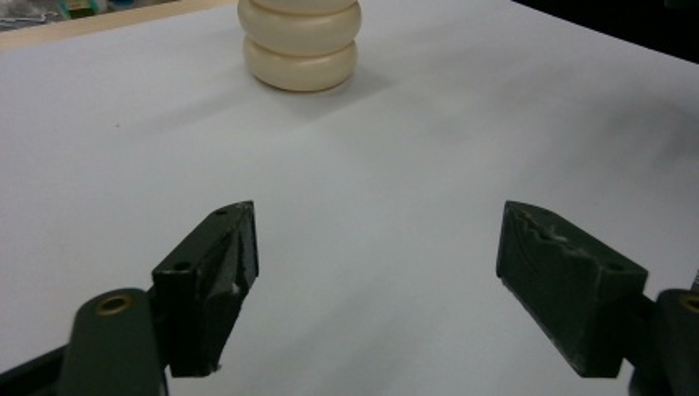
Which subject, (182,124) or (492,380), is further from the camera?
(182,124)

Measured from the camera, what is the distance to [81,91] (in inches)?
11.17

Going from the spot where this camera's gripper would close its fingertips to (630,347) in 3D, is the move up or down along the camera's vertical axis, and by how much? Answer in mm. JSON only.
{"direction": "down", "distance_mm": 21}

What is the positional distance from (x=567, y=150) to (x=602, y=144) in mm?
41

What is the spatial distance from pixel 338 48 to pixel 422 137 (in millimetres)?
101

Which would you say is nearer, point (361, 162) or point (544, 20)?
point (361, 162)

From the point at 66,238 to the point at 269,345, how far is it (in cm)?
12.9

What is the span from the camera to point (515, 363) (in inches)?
6.92

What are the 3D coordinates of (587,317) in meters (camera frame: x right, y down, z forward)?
(0.047, 0.024, 0.070)

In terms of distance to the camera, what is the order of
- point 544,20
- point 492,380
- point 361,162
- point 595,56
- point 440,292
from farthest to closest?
point 544,20
point 595,56
point 361,162
point 440,292
point 492,380

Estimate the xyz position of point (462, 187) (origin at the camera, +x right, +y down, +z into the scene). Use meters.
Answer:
(0.081, -0.008, 0.257)

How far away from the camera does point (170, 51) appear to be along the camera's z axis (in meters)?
0.340

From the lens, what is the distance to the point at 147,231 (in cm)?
20.4

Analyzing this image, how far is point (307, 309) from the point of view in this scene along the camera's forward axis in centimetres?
18.3

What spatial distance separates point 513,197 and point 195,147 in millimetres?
230

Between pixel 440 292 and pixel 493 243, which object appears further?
pixel 493 243

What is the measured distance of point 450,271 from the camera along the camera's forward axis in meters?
0.208

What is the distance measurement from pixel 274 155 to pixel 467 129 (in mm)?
164

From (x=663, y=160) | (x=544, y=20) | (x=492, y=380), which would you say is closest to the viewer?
(x=492, y=380)

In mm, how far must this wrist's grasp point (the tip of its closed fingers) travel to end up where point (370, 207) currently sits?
121

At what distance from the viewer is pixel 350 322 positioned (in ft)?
0.593

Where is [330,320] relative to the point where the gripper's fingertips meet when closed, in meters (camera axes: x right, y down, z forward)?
(-0.019, 0.054, 0.067)

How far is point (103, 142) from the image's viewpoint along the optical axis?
9.76 inches

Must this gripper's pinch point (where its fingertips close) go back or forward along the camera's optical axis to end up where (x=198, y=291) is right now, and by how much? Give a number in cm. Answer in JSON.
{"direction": "back", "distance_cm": 4.6}

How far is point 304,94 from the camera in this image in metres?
0.314

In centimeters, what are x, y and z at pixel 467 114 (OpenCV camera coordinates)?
(10.6, -7.5, 32.1)

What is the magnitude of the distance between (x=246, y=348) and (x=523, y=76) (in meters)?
0.375
